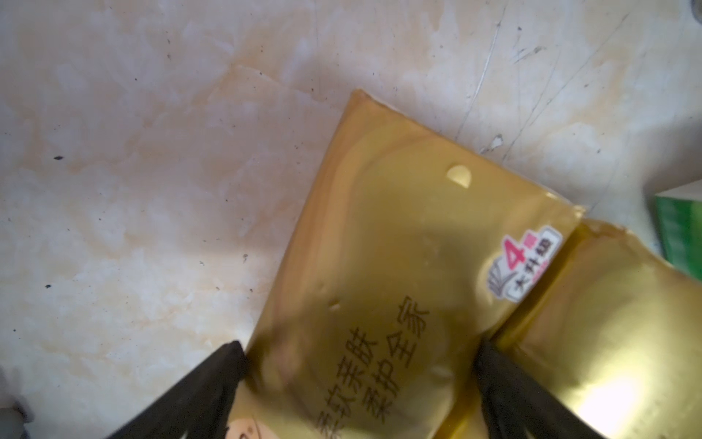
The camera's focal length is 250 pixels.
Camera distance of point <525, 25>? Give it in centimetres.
12.8 cm

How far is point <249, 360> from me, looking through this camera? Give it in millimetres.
98 mm

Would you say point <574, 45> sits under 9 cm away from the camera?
no

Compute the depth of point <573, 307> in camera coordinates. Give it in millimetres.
81 mm

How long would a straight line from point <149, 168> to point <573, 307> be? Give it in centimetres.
22.5 cm

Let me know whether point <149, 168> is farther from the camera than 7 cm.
yes

